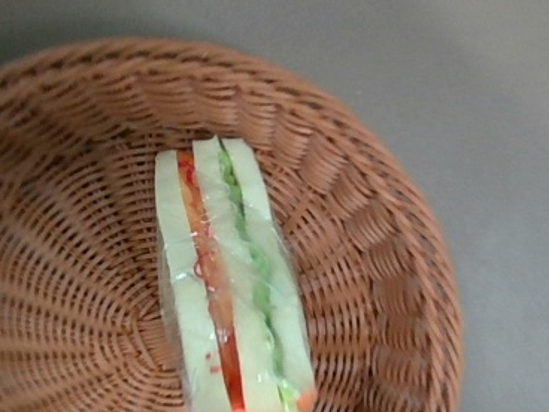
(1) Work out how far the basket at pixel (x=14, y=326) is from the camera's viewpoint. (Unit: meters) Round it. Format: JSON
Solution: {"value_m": 0.31}
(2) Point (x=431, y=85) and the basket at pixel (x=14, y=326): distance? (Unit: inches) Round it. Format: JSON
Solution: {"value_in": 10}
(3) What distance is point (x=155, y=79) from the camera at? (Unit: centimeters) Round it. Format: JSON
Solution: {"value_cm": 27}
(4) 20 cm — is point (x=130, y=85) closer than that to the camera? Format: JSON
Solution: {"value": false}
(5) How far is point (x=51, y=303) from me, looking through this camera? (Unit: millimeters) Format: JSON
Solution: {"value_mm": 310}
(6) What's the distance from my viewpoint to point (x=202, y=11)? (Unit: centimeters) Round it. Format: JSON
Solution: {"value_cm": 31}
